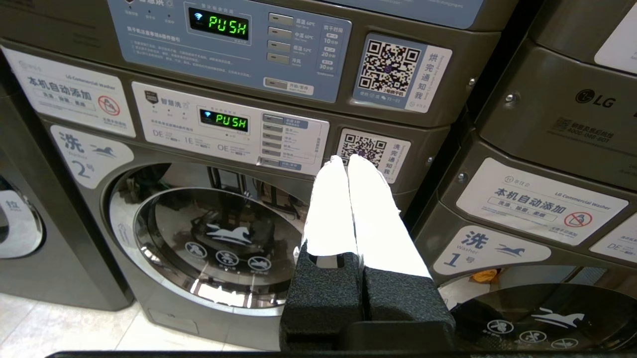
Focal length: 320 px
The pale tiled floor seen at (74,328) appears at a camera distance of 108.7 centimetres.
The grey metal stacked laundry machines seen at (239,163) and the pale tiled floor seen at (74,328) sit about 104.3 centimetres from each other.
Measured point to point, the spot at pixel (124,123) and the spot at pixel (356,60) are 37.1 centimetres apart.
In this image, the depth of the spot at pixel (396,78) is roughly 39.7 centimetres.
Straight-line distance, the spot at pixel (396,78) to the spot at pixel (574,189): 29.0 centimetres.
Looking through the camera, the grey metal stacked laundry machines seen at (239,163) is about 52.4 centimetres away.
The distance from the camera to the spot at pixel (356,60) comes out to 38.5 centimetres.
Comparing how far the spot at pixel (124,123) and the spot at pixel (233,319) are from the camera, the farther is the spot at pixel (233,319).
